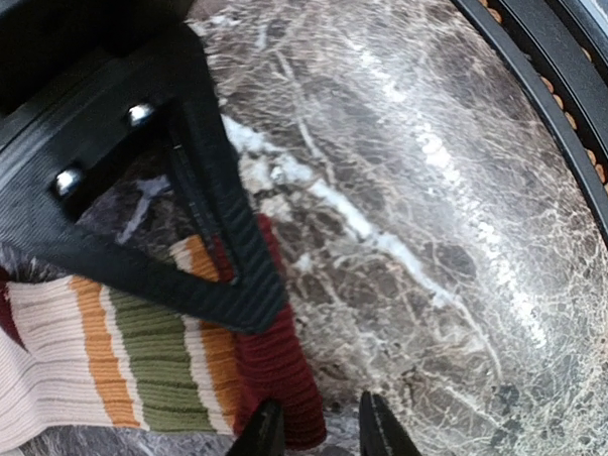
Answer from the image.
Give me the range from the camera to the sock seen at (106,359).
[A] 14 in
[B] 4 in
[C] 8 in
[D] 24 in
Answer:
B
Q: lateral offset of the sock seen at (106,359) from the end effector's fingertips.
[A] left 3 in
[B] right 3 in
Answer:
A
